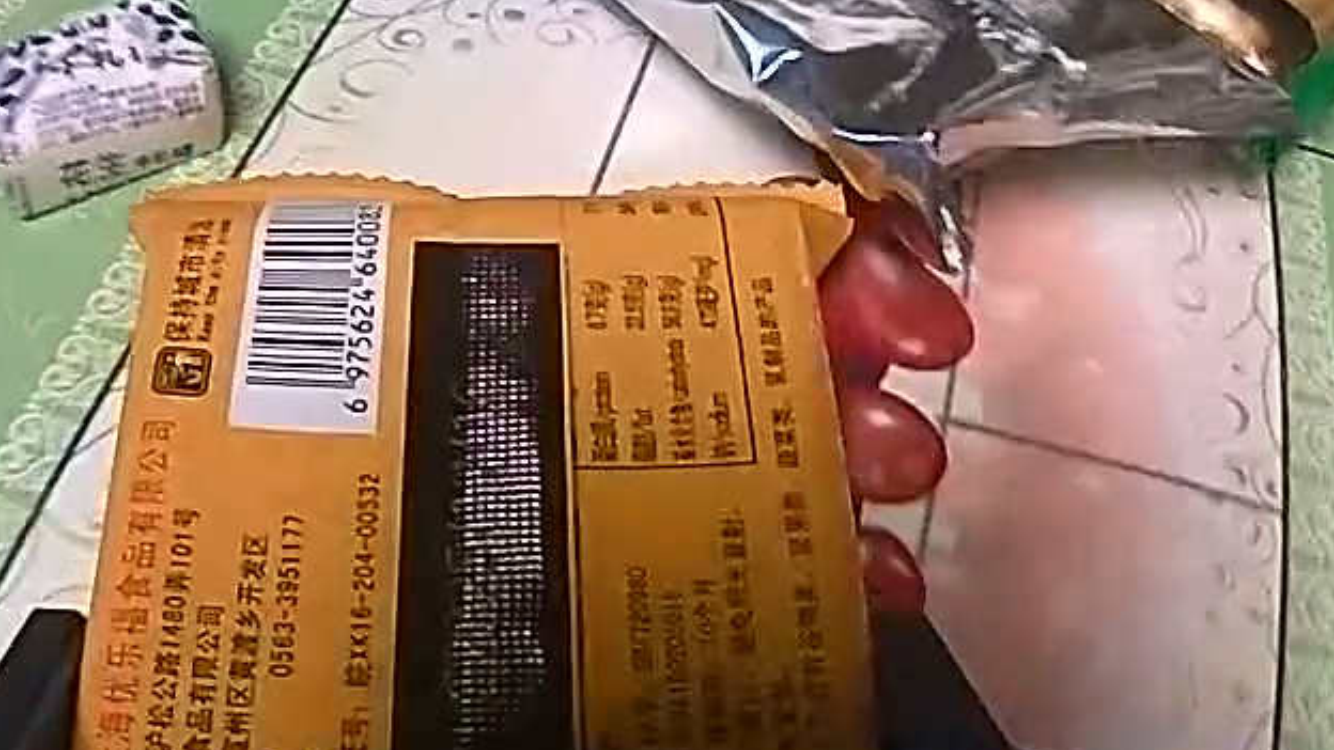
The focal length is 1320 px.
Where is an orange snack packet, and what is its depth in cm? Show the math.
Position in the image: (503, 592)
Edges: (95, 586), (866, 619)
Apparent size = √((866 − 95)² + (619 − 586)²) = 772 px
True size ≈ 6.7 cm
Distance = focal length × true size ÷ apparent size = 1320 × 6.7 ÷ 772 = 11.5 cm
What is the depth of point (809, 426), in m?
0.120
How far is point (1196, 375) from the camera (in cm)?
14.8
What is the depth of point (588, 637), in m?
0.108
